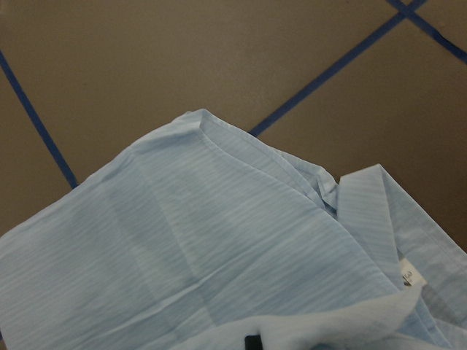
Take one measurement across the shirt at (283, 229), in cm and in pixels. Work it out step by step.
Actual size ≈ 42.6 cm
Edges: (12, 229), (441, 229)
Apparent size = 441 − 12 = 429 px
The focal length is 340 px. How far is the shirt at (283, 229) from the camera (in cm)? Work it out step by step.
Distance from the camera = focal length × actual size ÷ apparent size = 340 × 42.6 ÷ 429 = 33.8 cm
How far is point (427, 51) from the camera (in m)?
0.337
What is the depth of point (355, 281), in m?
0.291
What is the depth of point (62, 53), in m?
0.424
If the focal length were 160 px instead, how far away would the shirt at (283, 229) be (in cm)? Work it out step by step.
Distance from the camera = focal length × actual size ÷ apparent size = 160 × 42.6 ÷ 429 = 15.9 cm
